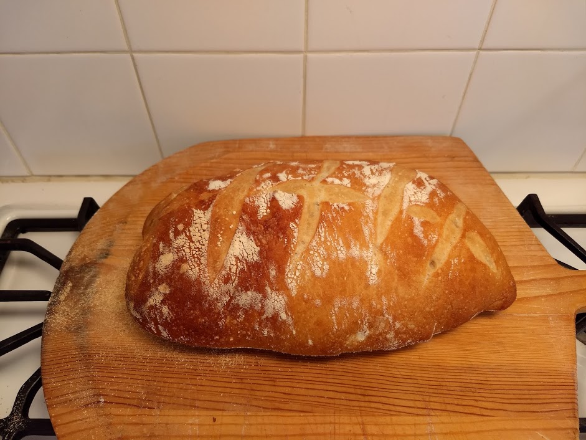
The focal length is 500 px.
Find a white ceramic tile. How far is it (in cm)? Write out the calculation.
Location: (384, 92)
Opposite edges: (306, 98), (464, 86)
Size in the image = √((464 − 306)² + (98 − 86)²) = 158 px
True size ≈ 15.1 cm
Depth = focal length × true size / size in the image = 500 × 15.1 / 158 = 47.8 cm
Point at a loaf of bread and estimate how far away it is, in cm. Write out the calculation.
Location: (316, 260)
Opposite edges: (129, 270), (502, 257)
Size in the image = √((502 − 129)² + (270 − 257)²) = 373 px
True size ≈ 29.3 cm
Depth = focal length × true size / size in the image = 500 × 29.3 / 373 = 39.3 cm
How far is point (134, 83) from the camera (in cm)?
46.3
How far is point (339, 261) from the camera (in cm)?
38.6
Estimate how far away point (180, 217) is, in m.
0.409
